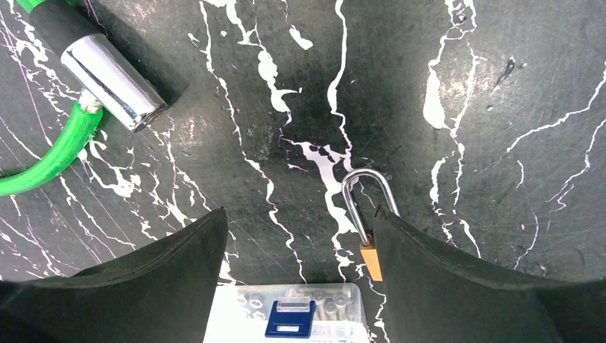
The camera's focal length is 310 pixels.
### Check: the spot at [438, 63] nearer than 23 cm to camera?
yes

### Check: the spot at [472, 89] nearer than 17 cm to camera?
yes

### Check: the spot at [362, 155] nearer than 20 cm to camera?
yes

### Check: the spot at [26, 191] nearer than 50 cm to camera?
yes

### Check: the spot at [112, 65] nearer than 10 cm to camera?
no

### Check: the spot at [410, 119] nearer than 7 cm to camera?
no

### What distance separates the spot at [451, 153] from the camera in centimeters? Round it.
15 cm

